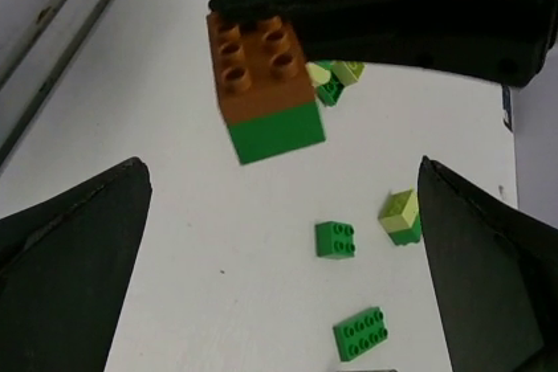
Can you tell whether the dark green square lego at [334, 236] is broader than 3 inches? (yes/no)
Answer: No
Tell me how far into the scene the dark green square lego at [334, 236] sits, measured from the camera. In inches, please. Reply in plain English.
Answer: The dark green square lego at [334, 236] has a depth from the camera of 19.2 inches.
What's the camera depth reading for the orange lego at [257, 61]? In inches, please. Reply in plain English.
Answer: From the lens, the orange lego at [257, 61] is about 7.0 inches away.
